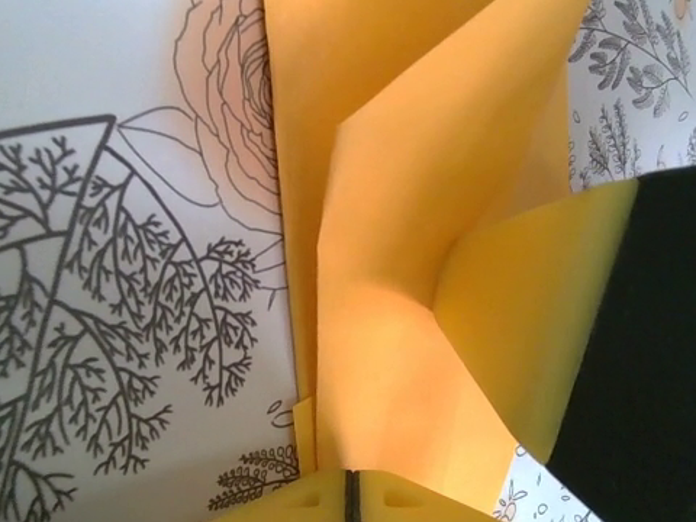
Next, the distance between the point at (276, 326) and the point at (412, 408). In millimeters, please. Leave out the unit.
35

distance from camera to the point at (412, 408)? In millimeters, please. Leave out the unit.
105

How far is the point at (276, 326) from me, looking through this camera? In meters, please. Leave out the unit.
0.085

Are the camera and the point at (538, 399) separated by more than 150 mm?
No

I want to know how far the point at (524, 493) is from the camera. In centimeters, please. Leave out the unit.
14.2

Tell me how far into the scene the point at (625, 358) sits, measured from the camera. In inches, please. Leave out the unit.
2.5

